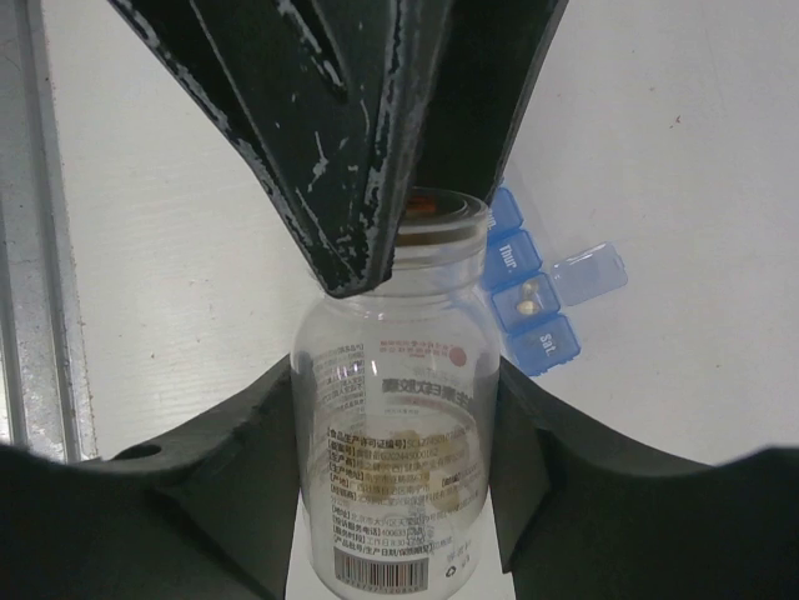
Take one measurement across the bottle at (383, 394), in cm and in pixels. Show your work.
Physical size ~ 4.7 cm
Endpoints: (294, 394), (495, 394)
Size in pixels = 495 - 294 = 201 px
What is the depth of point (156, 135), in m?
0.309
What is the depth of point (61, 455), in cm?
29.3
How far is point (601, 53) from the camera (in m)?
0.335
